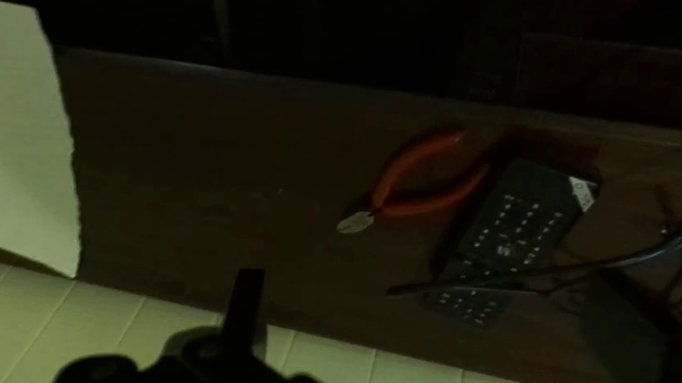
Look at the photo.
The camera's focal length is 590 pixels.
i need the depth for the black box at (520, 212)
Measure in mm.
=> Around 374 millimetres.
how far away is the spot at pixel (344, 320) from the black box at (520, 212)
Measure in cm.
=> I get 22.8 centimetres.
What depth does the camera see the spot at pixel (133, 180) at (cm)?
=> I'd estimate 48.0 centimetres.
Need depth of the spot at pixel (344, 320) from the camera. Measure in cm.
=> It's about 54.4 centimetres away.
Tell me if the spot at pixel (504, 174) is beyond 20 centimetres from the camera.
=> yes
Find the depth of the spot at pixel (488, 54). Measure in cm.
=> I'd say 42.8 centimetres.
